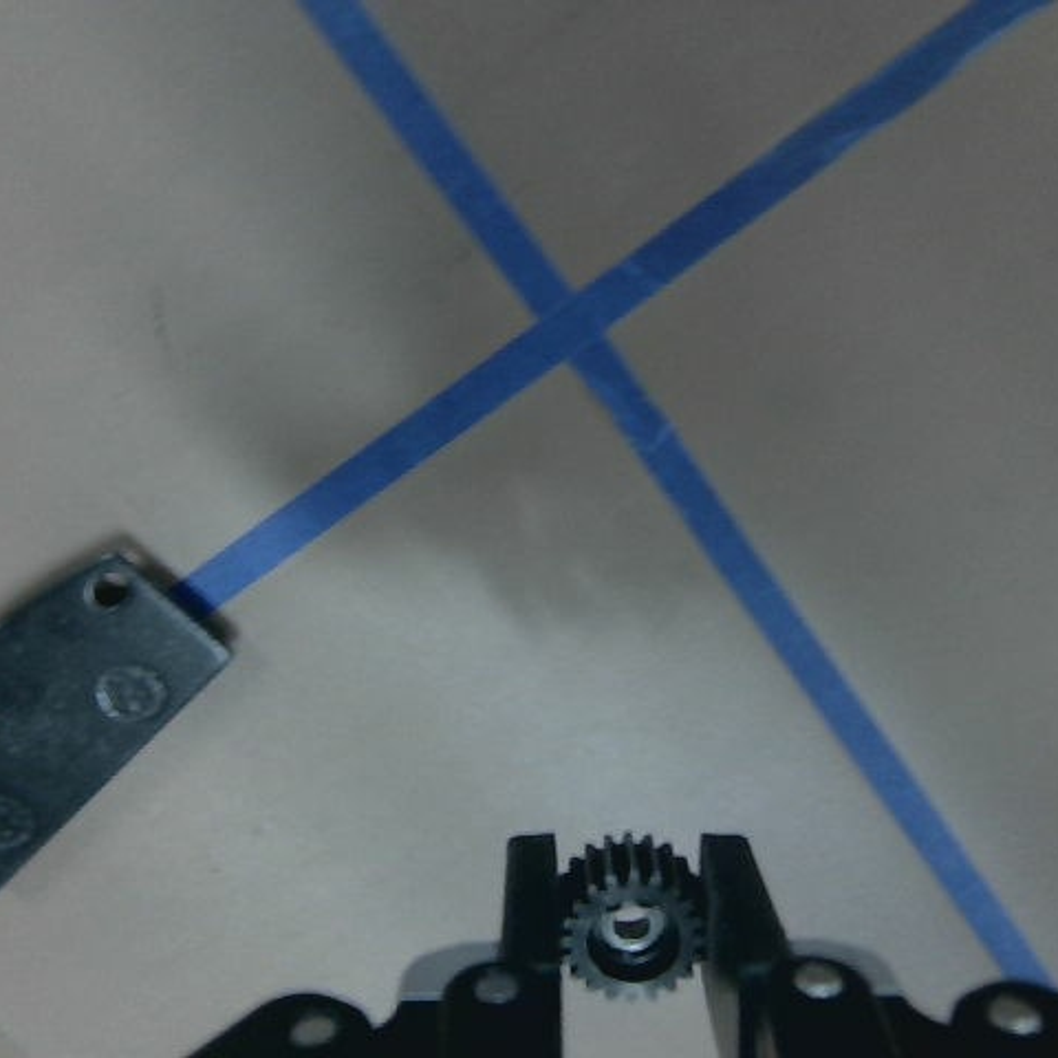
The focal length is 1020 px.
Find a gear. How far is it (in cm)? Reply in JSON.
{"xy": [633, 931], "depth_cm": 14.4}
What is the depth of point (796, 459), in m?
0.229
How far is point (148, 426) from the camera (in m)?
0.217
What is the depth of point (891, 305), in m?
0.221
